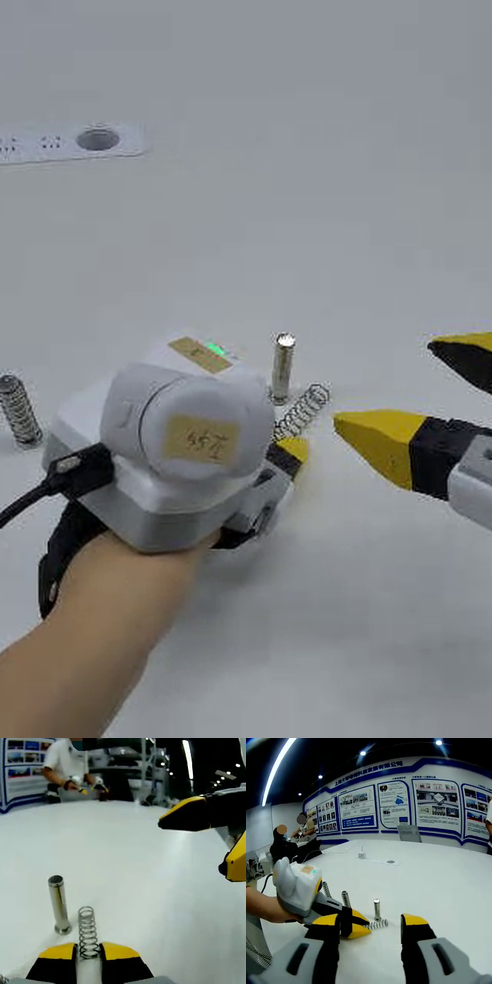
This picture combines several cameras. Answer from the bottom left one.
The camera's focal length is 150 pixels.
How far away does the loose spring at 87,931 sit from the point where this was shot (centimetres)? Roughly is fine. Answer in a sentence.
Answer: The camera is 13 centimetres from the loose spring at 87,931.
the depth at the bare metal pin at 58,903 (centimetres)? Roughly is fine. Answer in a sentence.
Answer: Its depth is about 11 centimetres.
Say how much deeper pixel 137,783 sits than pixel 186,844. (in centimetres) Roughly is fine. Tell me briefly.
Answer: 294 centimetres.
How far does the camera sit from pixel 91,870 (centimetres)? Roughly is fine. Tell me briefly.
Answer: 23 centimetres.
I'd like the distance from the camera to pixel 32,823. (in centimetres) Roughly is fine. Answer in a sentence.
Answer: The depth is 48 centimetres.
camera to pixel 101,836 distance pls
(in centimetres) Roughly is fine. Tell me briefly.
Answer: Close to 38 centimetres.
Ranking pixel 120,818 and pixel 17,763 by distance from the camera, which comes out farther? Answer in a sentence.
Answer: It's pixel 17,763.
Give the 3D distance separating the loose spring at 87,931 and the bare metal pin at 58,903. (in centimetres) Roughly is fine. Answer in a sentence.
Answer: I'd say 4 centimetres.
